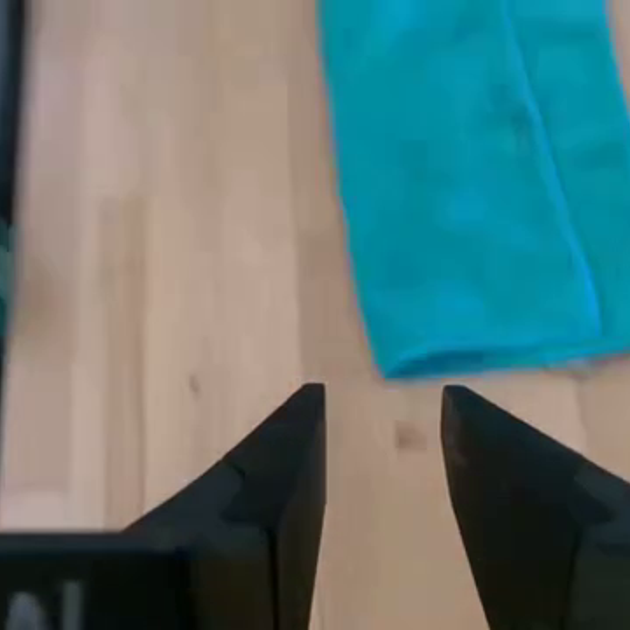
What side-to-side motion aligns the claw with the teal towel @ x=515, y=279 (cm)? right by 8.0
Report the distance the teal towel lies ahead of the fingertips along the gripper's heading. I need it in cm. Digits only. 19.8
